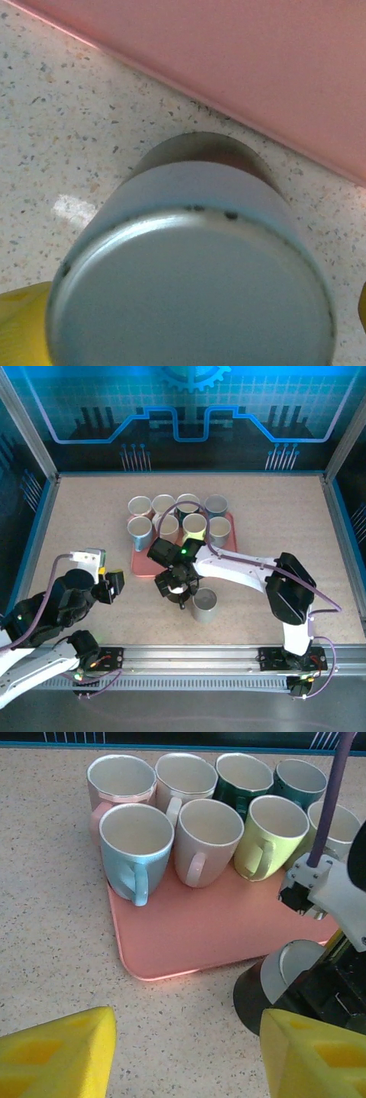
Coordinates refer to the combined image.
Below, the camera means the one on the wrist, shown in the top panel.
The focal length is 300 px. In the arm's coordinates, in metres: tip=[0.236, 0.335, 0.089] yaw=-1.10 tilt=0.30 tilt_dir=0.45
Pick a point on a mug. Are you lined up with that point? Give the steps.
Mug: pixel (192, 267)
Where the gripper would land: (213, 296)
Offset right in the image ≈ -0.005 m
Offset up in the image ≈ 0.022 m
Image right, in the arm's axes = (cos(yaw), sin(yaw)) = (cos(-1.10), sin(-1.10)) = (0.454, -0.891)
Image up, in the arm's axes = (-sin(yaw), cos(yaw)) = (0.891, 0.454)
Move = offset right × image right + offset up × image up = -0.005 × (0.454, -0.891) + 0.022 × (0.891, 0.454) = (0.017, 0.014) m
Goal = tip + move = (0.236, 0.335) + (0.017, 0.014) = (0.253, 0.349) m
Length of the move = √(0.017² + 0.014²) = 0.022 m
Lined up (within 0.02 m)? 0.022 ≥ 0.02, so no
